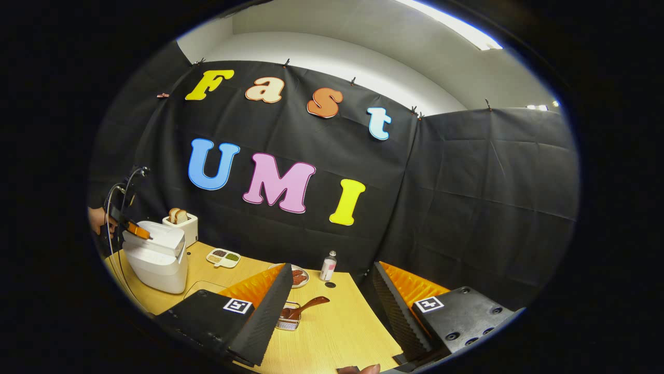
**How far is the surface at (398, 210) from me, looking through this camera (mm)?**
That's 1045 millimeters.

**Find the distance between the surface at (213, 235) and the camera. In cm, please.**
I'd estimate 78.1 centimeters.

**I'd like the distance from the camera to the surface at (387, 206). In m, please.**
Looks like 1.072 meters.

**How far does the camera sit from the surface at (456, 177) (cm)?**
Estimated at 77.9 centimeters.

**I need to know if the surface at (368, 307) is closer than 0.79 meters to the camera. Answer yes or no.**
Yes.

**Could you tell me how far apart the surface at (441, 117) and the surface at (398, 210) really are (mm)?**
Roughly 898 millimeters.

